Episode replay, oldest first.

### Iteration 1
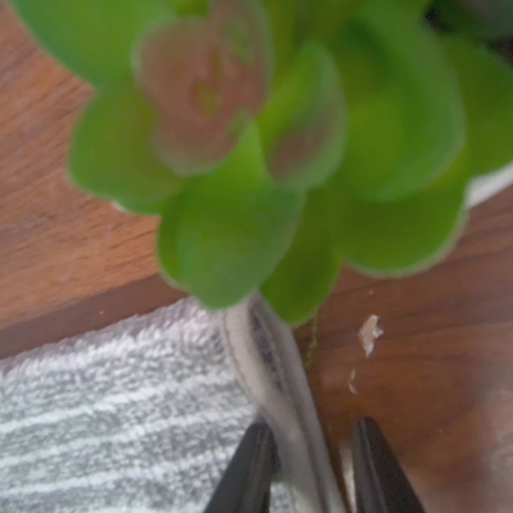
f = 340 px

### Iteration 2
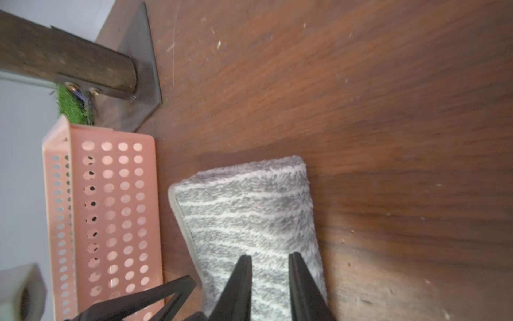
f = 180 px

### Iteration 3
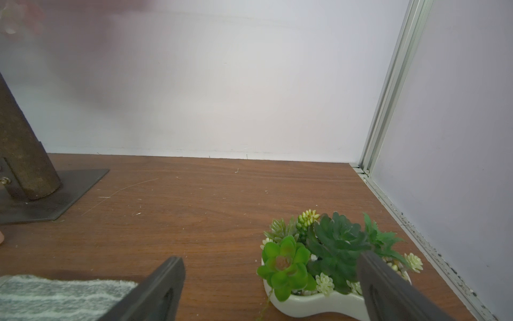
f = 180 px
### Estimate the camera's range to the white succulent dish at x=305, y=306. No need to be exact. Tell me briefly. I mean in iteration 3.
Approximately 17 cm.

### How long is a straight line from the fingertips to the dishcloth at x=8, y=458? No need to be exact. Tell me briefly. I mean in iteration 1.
Around 11 cm, I'd say.

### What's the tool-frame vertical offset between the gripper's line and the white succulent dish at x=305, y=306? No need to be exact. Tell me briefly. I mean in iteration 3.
Jog 10 cm down.

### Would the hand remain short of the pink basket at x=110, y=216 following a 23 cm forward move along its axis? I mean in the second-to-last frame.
No.

